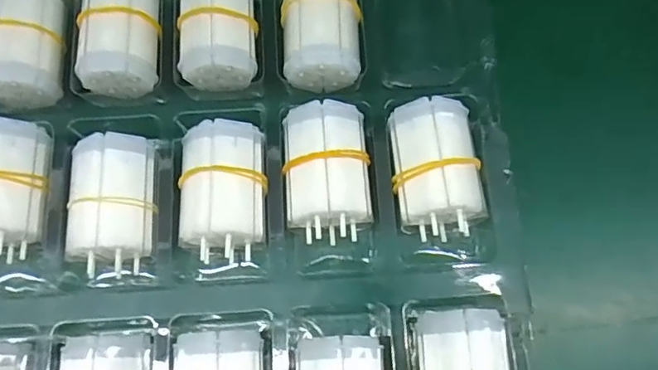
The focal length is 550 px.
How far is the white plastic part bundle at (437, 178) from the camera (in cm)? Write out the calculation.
Opposite edges: (426, 96), (445, 242)
Actual size ≈ 7.2 cm
Size in pixels = √((445 - 426)² + (242 - 96)²) = 147 px
Depth = focal length · actual size / size in pixels = 550 · 7.2 / 147 = 26.9 cm
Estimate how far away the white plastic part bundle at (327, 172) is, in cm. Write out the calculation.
Opposite edges: (325, 99), (331, 245)
Actual size ≈ 7.2 cm
Size in pixels = √((331 - 325)² + (245 - 99)²) = 146 px
Depth = focal length · actual size / size in pixels = 550 · 7.2 / 146 = 27.1 cm
